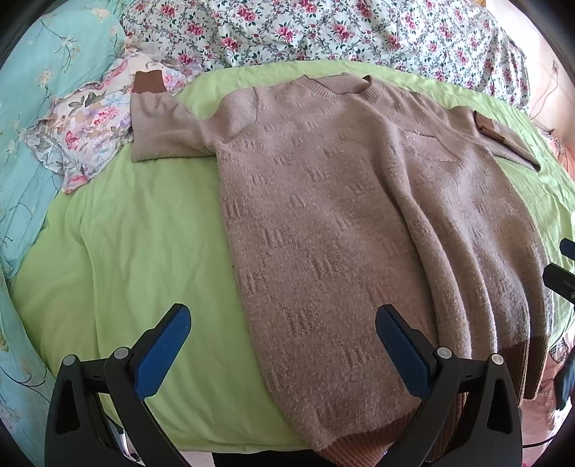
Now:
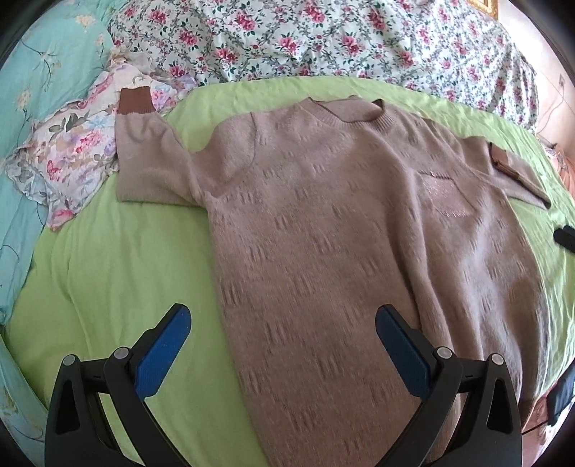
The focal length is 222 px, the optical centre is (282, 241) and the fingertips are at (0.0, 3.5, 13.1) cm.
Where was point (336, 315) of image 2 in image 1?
[328, 222]
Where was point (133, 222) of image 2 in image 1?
[147, 173]
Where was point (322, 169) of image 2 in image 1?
[315, 125]
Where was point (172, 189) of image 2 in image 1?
[185, 141]
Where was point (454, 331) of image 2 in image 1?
[444, 243]
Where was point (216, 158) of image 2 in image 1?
[223, 120]
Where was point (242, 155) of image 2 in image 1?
[246, 116]
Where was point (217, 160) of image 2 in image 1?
[224, 121]
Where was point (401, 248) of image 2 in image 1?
[385, 175]
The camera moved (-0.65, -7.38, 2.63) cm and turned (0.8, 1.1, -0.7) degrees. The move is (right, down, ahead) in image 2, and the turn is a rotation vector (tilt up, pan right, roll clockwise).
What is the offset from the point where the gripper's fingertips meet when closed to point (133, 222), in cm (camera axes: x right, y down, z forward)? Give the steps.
Match in image 1: (147, 173)
Lens distortion: too large to triangulate
Depth by eye ≈ 24.8 cm
Right of the camera ≈ -20.0 cm
Down from the camera ≈ -2.5 cm
From the fingertips = (right, down, depth) - fingertips = (-20.0, -2.5, 24.8) - (0.0, 3.5, 13.1) = (-20.0, -6.0, 11.7) cm
Between the fingers? no
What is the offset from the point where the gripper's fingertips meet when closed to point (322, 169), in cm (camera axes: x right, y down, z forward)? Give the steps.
Match in image 1: (315, 125)
Lens distortion: too large to triangulate
Depth by eye ≈ 26.7 cm
Right of the camera ≈ 5.1 cm
Down from the camera ≈ -9.0 cm
From the fingertips = (right, down, depth) - fingertips = (5.1, -9.0, 26.7) - (0.0, 3.5, 13.1) = (5.1, -12.5, 13.6) cm
Between the fingers? no
